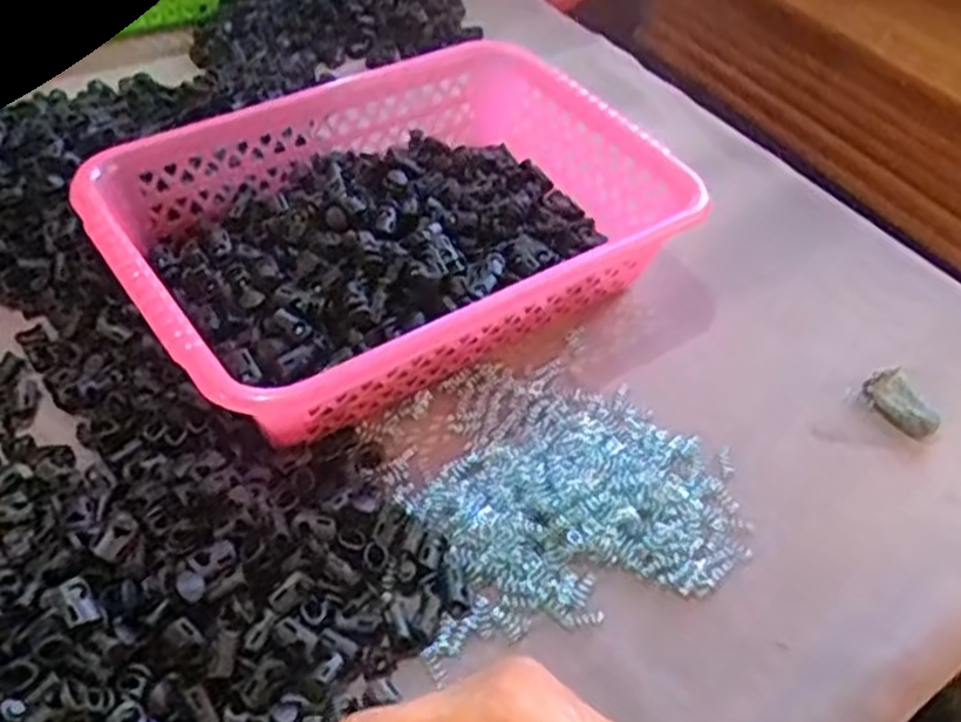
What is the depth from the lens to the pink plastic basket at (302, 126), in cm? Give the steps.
Edges: (148, 327), (604, 101)
Actual size across the line of sight ≈ 30.2 cm
Apparent size = sqrt((604 - 148)^2 + (327 - 101)^2) = 509 px
Focal length ≈ 850 px
Depth = focal length * actual size / apparent size = 850 * 30.2 / 509 = 50.4 cm
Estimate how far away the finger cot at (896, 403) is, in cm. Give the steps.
Edges: (874, 372), (927, 436)
Actual size across the line of sight ≈ 4.8 cm
Apparent size = sqrt((927 - 874)^2 + (436 - 372)^2) = 83 px
Depth = focal length * actual size / apparent size = 850 * 4.8 / 83 = 49.2 cm
